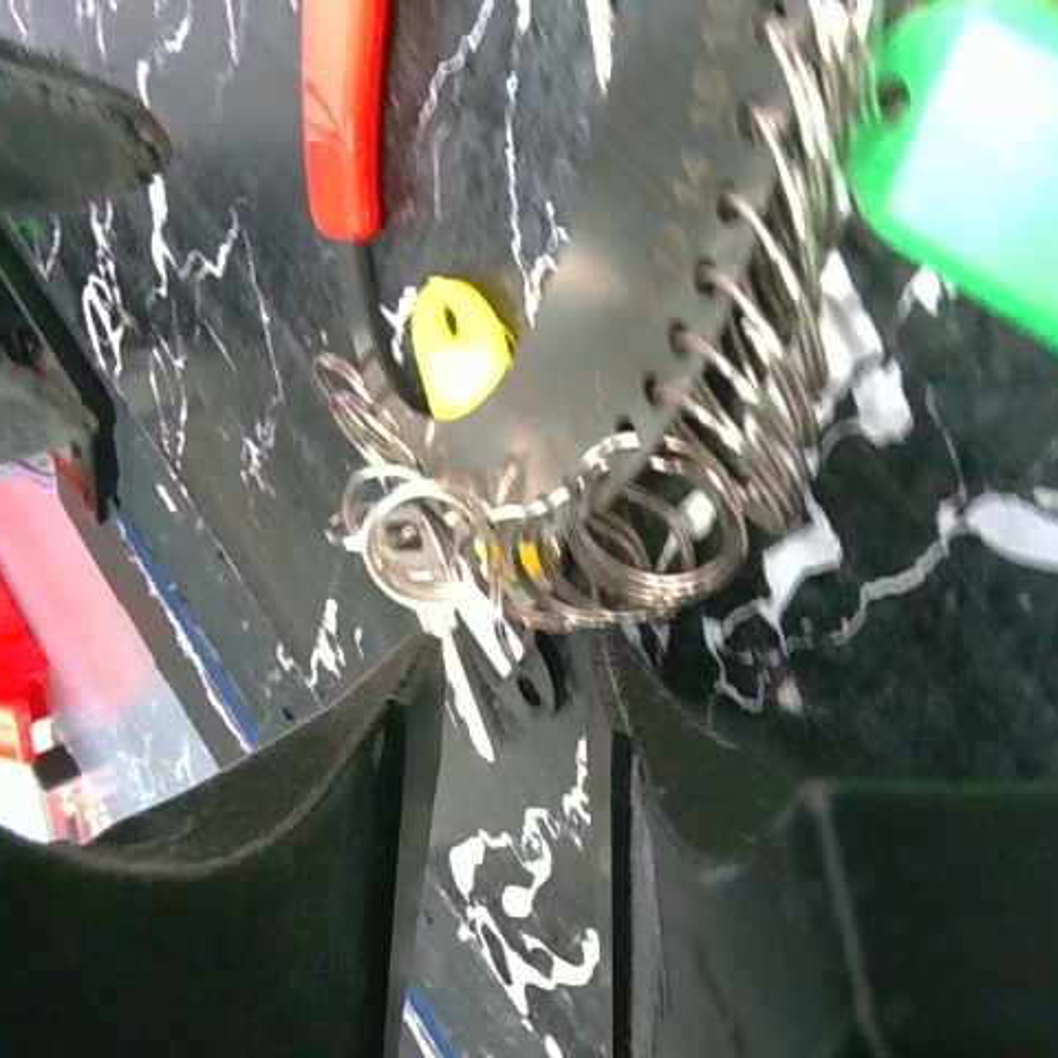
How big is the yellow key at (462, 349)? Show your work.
Actual size ≈ 2.0 cm
Opposite edges: (440, 275), (478, 404)
Size in the image = √((478 − 440)² + (404 − 275)²) = 134 px
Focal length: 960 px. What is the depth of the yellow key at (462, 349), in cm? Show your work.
Depth = focal length × actual size / size in the image = 960 × 2.0 / 134 = 14.3 cm
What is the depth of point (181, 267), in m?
0.23
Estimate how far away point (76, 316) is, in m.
0.31
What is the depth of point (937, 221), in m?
0.09
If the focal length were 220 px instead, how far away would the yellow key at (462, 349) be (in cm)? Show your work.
Depth = focal length × actual size / size in the image = 220 × 2.0 / 134 = 3.3 cm
